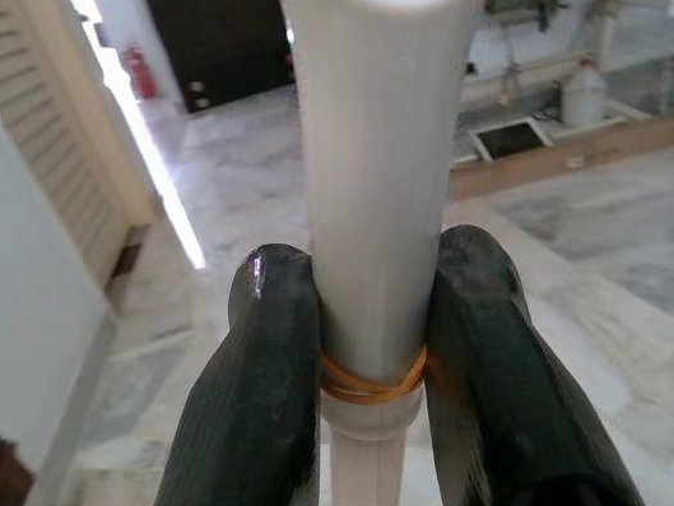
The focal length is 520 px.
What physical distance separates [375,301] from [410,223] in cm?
1.4

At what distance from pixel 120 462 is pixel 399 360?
1.18 meters

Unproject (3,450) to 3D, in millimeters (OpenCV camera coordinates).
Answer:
(-600, 355, 930)

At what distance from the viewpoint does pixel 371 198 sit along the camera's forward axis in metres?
0.07

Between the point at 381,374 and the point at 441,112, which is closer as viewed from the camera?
the point at 441,112

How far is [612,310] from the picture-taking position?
44.99 inches

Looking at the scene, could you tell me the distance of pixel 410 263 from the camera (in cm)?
7.9

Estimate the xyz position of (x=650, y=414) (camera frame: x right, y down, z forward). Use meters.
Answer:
(0.553, 0.286, 0.925)

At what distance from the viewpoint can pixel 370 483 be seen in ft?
0.40

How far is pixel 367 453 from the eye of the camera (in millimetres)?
110

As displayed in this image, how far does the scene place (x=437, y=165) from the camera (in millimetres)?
72

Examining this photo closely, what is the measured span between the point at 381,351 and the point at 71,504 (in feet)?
3.87

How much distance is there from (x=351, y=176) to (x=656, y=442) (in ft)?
3.39

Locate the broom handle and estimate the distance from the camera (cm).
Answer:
(376, 193), 6.9 cm

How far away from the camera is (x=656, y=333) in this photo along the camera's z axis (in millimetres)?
1063

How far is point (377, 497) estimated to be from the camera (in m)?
0.13
